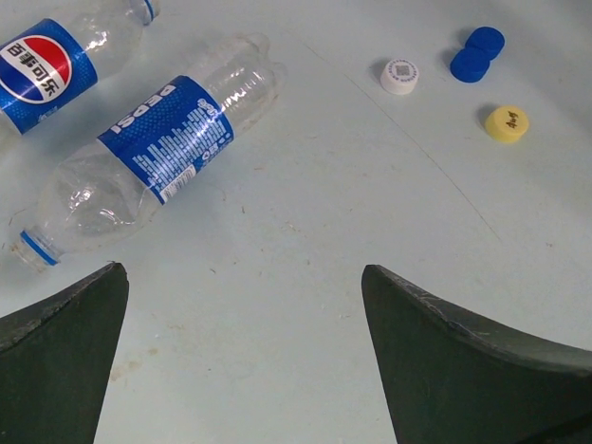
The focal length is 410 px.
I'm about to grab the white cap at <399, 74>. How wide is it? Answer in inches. 1.2
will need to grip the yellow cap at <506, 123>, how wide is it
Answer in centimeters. 3.2
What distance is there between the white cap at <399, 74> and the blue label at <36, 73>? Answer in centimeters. 29.1
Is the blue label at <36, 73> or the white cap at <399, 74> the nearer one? blue label
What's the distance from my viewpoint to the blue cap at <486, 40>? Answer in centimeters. 35.9
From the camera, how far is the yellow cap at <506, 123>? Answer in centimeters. 32.8
